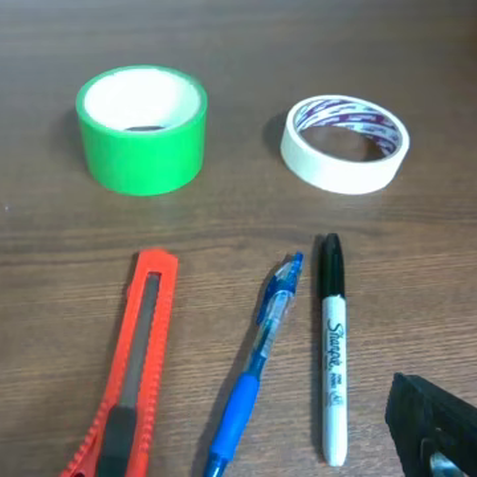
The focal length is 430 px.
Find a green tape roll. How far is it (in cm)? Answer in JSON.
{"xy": [142, 105], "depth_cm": 33.9}
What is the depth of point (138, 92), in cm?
33.0
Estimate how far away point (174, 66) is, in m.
0.421
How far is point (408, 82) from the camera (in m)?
0.416
